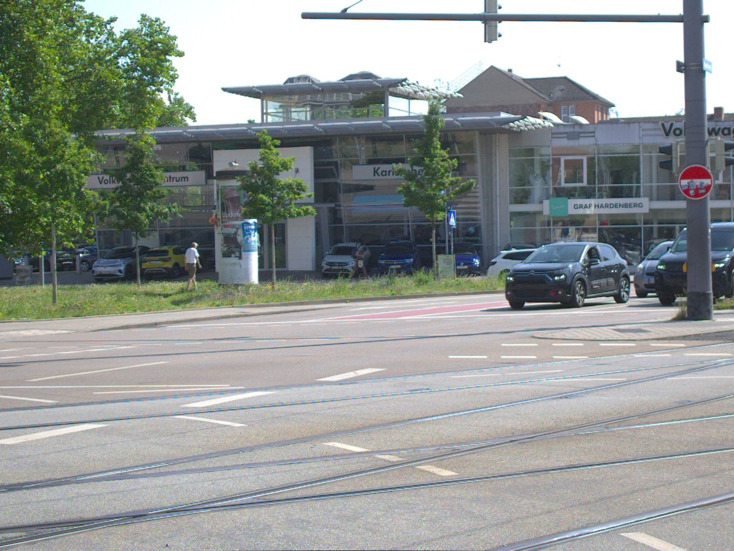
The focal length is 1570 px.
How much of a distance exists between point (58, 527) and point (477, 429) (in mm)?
5019

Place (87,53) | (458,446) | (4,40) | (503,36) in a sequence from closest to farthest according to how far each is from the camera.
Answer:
(458,446) < (503,36) < (4,40) < (87,53)

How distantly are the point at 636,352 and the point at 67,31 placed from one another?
109ft

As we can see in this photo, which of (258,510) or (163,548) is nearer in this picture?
(163,548)

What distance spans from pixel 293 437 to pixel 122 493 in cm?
294

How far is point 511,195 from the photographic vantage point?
78321 mm

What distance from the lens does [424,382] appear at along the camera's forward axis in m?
17.5

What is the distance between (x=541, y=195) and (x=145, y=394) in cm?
6284

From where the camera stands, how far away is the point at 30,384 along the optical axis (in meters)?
17.6

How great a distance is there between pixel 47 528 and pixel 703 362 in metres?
12.3

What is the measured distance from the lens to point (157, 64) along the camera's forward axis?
56.1 meters

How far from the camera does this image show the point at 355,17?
31489 millimetres

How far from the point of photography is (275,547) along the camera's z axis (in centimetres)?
799

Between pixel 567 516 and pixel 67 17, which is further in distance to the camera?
pixel 67 17

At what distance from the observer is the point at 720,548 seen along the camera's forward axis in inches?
311

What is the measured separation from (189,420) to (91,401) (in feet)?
7.19

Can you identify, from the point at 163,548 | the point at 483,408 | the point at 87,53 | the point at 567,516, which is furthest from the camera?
the point at 87,53

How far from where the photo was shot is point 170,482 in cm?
1052

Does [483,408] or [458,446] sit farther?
[483,408]

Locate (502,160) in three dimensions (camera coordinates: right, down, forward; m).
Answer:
(6.75, -5.68, 78.51)

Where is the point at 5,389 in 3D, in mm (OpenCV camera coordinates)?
(-3926, 1232, 17046)

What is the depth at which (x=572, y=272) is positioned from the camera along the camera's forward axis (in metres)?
35.0

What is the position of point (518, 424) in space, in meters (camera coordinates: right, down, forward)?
(1.28, 1.25, 13.33)
